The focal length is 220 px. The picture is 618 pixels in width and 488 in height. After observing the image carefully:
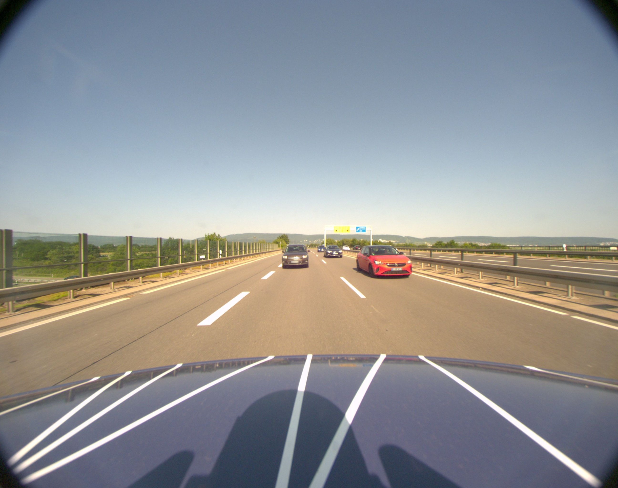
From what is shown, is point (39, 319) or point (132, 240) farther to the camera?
point (132, 240)

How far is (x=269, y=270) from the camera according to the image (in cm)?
1466

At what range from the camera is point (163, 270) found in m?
10.1

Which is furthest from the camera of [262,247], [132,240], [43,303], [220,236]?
[220,236]

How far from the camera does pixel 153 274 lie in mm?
9492

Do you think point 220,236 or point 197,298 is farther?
point 220,236

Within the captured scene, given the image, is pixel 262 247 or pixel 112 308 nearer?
pixel 112 308

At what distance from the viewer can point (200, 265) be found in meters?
13.6

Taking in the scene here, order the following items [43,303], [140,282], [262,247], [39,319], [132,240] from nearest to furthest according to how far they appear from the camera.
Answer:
[39,319]
[43,303]
[140,282]
[132,240]
[262,247]

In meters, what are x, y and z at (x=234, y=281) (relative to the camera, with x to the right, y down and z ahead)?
(-3.70, 1.71, 10.56)

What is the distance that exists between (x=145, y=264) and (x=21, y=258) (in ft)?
15.9

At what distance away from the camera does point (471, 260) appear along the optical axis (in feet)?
66.6

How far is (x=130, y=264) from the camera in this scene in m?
9.86

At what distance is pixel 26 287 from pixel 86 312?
2.15 meters

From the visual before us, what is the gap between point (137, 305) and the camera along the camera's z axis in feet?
21.7

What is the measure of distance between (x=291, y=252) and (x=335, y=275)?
5872 mm

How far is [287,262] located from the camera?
14111 mm

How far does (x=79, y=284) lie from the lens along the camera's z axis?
6.37 m

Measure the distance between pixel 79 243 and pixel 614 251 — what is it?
101ft

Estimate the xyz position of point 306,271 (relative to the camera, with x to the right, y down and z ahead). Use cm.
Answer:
(-22, 159, 1363)

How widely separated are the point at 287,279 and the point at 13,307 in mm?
8099

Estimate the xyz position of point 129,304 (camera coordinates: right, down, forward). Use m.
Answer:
(-5.64, 1.81, 6.76)

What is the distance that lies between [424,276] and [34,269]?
552 inches
